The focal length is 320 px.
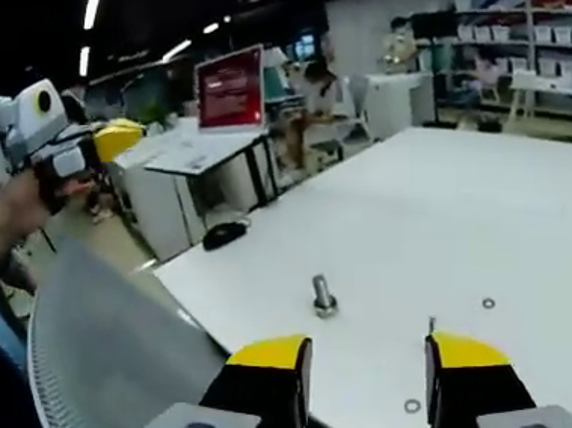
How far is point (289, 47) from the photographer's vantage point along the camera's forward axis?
5.496 metres

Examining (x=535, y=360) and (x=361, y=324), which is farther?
(x=361, y=324)

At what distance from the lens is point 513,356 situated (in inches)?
11.67

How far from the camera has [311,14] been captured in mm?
5433

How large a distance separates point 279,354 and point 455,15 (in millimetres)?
4607

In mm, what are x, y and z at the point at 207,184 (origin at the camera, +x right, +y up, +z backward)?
(-714, 254, -2813)

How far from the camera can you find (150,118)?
3716 millimetres

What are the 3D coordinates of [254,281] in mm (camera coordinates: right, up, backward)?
(-62, -125, -590)

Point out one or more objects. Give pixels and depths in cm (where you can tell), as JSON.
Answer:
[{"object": "washer", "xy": [412, 407], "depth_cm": 29.3}, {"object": "threaded stud", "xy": [430, 324]}]

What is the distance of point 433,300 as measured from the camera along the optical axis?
1.416ft

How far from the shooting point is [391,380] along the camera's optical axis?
0.336 meters

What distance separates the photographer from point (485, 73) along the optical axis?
3.881 m

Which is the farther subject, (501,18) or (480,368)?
(501,18)

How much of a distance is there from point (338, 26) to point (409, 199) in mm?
6251

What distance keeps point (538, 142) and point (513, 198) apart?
1.708ft

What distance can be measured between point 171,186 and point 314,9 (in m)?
5.036

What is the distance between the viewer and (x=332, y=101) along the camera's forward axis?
8.442 feet

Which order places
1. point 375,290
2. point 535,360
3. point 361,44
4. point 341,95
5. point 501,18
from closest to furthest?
1. point 535,360
2. point 375,290
3. point 341,95
4. point 501,18
5. point 361,44
